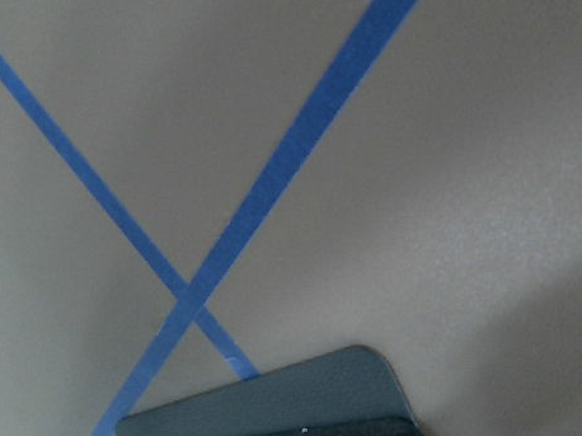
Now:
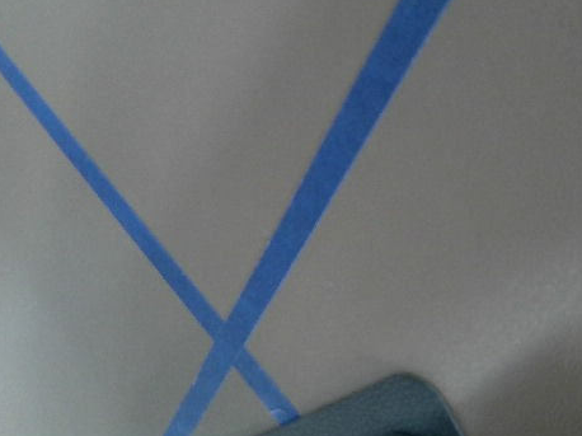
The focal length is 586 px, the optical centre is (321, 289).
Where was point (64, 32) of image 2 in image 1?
[38, 16]
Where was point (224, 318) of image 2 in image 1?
[187, 281]
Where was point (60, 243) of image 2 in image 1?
[28, 205]
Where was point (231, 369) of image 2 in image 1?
[192, 323]
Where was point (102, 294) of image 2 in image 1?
[70, 253]
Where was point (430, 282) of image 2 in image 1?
[358, 264]
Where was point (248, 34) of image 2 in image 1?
[216, 50]
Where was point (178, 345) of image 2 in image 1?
[144, 301]
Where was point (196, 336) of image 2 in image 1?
[160, 295]
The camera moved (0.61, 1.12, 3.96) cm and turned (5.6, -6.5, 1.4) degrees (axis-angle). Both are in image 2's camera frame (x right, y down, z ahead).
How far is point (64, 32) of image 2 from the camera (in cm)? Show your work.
Match in image 1: (38, 16)
Lens distortion: small
Without the rotation = (38, 16) rotated by (-5.6, 6.5, -1.4) degrees = (120, 99)
Parallax in y = 99 - 32 = 67 px
Pixels from centre = 99 - 289 = -190 px
Depth = (focal length × move down - pixels from centre × move ahead) / parallax = (586 × 1.12 - (-190) × 3.96) / 67 = (656.32 - (-752.4)) / 67 = 1408.72 / 67 = 21.0 cm
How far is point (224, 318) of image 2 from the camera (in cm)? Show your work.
Match in image 1: (187, 281)
Lens distortion: small
Without the rotation = (187, 281) rotated by (-5.6, 6.5, -1.4) degrees = (256, 340)
Parallax in x = 256 - 224 = 32 px
Pixels from centre = 256 - 321 = -65 px
Depth = (focal length × move right - pixels from centre × move ahead) / parallax = (586 × 0.61 - (-65) × 3.96) / 32 = (357.46 - (-257.4)) / 32 = 614.86 / 32 = 19.2 cm
